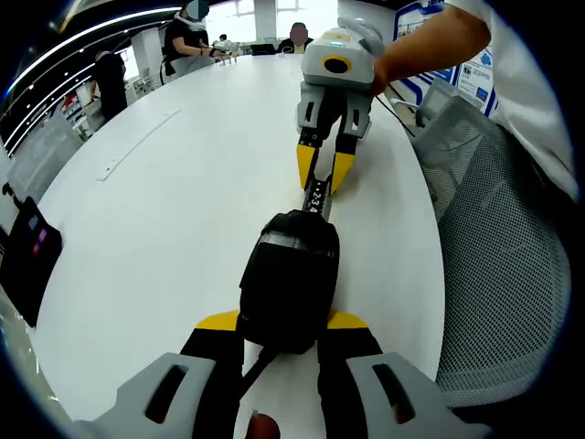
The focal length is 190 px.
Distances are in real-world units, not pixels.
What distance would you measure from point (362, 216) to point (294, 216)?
0.134m

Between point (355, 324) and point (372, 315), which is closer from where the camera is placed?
point (355, 324)

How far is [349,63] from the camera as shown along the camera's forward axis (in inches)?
5.27

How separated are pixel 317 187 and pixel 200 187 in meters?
0.148

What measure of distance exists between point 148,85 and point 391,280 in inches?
183.15

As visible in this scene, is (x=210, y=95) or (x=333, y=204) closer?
(x=333, y=204)

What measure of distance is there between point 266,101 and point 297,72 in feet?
1.349

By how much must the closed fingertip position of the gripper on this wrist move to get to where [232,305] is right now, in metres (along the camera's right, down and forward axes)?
(-0.051, 0.013, 0.035)

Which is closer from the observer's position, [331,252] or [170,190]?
[331,252]

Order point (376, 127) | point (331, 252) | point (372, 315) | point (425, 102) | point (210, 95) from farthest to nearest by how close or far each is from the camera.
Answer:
point (425, 102), point (210, 95), point (376, 127), point (372, 315), point (331, 252)

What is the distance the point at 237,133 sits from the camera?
0.309 m

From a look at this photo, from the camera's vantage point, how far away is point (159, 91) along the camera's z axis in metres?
0.694

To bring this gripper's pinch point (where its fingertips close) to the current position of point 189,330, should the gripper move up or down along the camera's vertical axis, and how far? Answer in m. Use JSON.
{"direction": "down", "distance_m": 0.037}

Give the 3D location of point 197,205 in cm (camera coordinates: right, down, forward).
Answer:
(-10.8, -2.1, 21.5)

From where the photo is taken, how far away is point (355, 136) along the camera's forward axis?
192mm

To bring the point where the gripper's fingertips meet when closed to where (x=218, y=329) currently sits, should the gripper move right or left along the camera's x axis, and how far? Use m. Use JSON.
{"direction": "left", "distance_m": 0.039}

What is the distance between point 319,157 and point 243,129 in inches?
6.18

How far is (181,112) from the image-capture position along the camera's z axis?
404 mm

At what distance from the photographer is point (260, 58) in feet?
3.374

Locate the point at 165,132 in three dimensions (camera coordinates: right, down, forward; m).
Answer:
(-0.279, -0.206, 0.343)

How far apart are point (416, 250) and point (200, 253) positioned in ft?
0.755

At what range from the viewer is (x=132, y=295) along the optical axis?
14.6 cm

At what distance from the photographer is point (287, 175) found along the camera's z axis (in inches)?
9.55

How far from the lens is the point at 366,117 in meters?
0.185

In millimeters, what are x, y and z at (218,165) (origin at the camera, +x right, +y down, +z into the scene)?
(-100, -81, 256)

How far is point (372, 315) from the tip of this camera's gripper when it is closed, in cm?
8.0

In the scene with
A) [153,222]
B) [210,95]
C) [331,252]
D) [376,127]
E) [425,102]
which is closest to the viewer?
[331,252]
